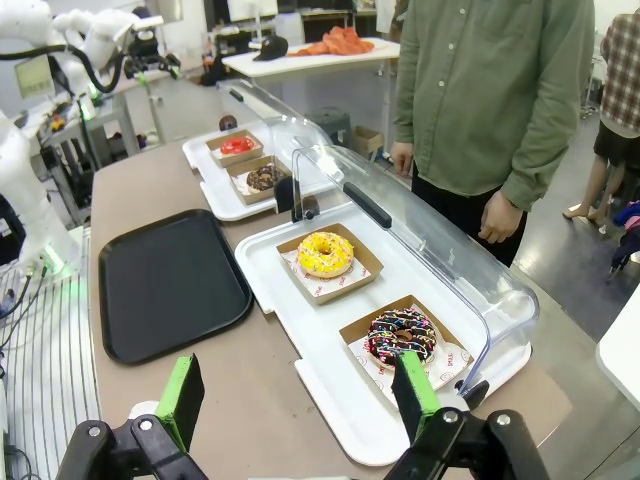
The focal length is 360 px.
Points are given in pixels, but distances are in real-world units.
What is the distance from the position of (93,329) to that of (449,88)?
2.605 feet

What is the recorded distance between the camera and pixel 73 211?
198.4 centimetres

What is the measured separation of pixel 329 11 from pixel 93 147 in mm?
2695

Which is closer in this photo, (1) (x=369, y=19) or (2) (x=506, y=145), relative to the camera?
(2) (x=506, y=145)

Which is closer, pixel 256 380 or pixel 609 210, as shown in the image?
pixel 256 380

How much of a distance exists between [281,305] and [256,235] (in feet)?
0.536

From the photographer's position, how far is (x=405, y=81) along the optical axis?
2.562ft

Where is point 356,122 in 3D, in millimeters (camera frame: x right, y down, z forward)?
(277, -962, 2677)

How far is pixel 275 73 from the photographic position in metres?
1.561

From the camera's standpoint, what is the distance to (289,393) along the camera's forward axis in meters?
0.454

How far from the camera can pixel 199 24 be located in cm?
301.5

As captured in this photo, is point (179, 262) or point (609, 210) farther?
point (609, 210)

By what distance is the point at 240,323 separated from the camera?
54.4 centimetres

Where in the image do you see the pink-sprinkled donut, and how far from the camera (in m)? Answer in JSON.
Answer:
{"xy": [403, 335], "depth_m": 0.462}

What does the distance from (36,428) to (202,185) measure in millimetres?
663

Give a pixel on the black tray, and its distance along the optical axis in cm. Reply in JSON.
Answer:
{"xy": [170, 281], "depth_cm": 61.8}

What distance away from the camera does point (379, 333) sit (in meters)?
0.470

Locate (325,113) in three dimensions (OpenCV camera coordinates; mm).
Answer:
(31, -859, 2224)

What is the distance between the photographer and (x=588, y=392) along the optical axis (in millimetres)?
1052
